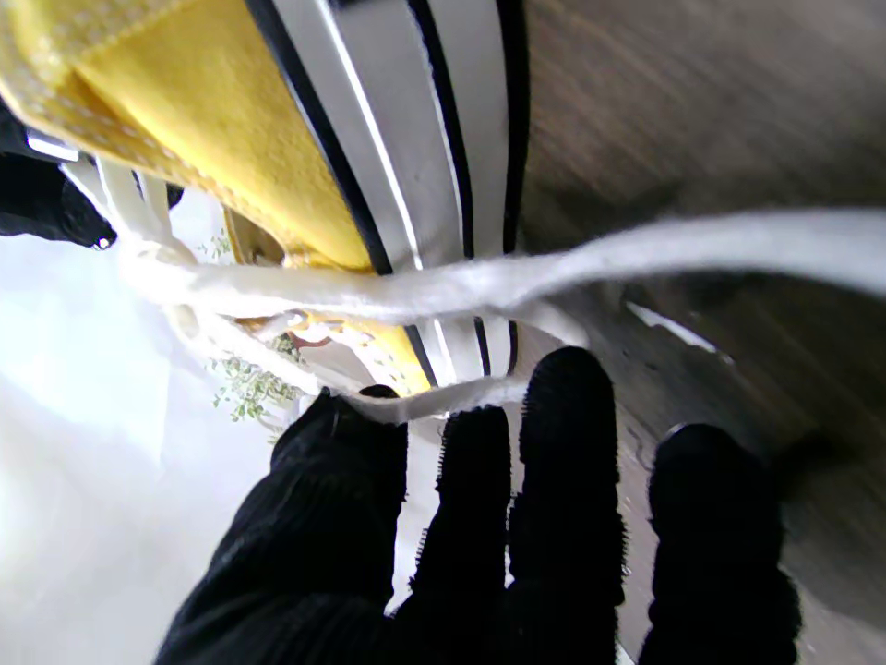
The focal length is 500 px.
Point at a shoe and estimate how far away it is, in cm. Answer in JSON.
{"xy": [334, 112], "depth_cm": 7.2}
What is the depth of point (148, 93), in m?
0.067
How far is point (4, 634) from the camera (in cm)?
50.7
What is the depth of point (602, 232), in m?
0.085
